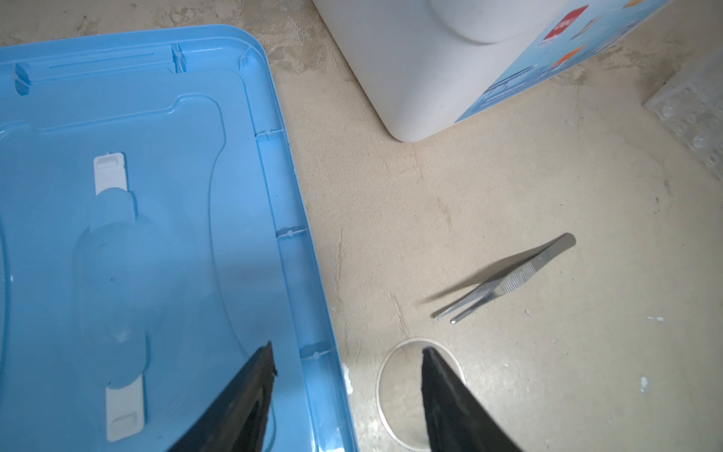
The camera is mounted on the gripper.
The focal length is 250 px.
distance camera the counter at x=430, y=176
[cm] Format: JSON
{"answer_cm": 21.2}
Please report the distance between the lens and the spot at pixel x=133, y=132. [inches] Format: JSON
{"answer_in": 6.8}
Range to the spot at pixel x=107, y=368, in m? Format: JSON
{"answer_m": 0.141}
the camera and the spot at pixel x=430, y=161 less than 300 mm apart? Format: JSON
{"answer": true}
